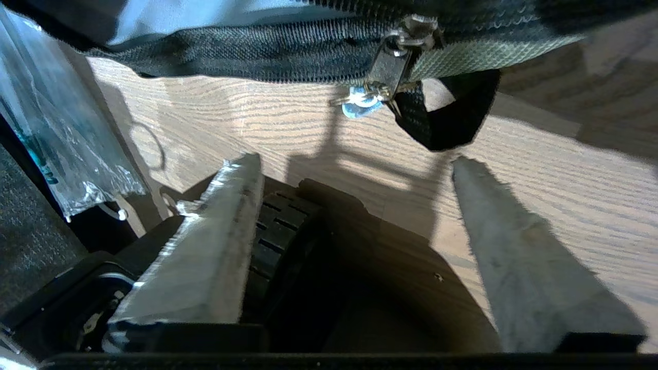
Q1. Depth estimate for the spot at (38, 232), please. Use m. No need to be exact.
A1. 0.61 m.

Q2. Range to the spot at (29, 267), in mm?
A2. 614 mm.

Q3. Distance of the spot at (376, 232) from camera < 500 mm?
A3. Yes.

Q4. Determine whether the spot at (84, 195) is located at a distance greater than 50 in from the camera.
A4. No.

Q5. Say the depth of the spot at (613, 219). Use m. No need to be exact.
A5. 0.24 m.

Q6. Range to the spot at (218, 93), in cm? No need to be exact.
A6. 35 cm.

